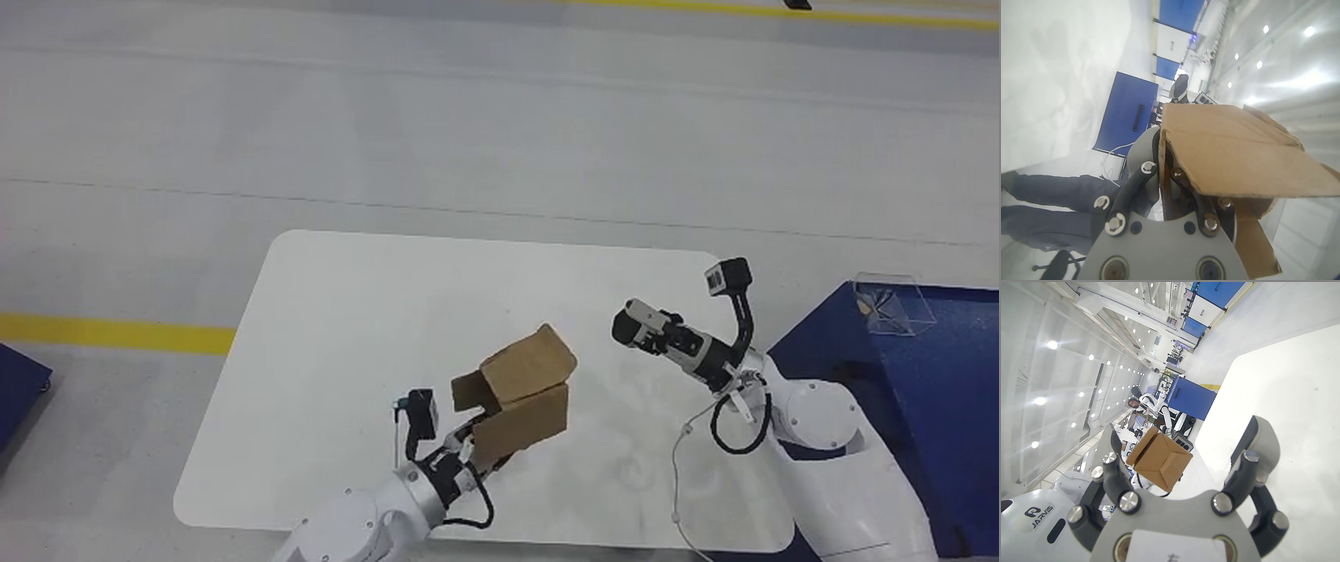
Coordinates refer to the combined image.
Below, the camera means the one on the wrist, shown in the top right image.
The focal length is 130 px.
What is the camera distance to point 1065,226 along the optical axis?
574 millimetres

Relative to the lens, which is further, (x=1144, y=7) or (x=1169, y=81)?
(x=1169, y=81)

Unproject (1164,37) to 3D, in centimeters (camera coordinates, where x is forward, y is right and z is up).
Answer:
(347.5, -3.9, 289.3)

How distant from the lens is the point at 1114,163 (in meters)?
3.519

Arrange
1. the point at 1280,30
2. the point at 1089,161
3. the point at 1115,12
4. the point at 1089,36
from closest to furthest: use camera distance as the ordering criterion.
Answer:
the point at 1089,36, the point at 1115,12, the point at 1089,161, the point at 1280,30

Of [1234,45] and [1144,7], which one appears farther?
[1234,45]

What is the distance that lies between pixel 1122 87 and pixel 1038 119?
1.387 feet

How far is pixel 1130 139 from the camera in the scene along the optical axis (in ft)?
2.078

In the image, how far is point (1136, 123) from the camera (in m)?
0.624

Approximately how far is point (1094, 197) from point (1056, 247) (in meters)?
0.268

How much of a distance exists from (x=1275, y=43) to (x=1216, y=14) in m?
2.485

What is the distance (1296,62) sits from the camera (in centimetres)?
327.7

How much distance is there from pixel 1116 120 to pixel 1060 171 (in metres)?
1.261

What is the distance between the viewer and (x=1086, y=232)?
0.588 metres

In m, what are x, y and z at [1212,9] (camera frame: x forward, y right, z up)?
(4.377, 1.741, 4.849)

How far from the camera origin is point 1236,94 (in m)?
5.434

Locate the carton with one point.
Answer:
(1225, 149)

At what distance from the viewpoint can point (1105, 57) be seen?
0.427 m
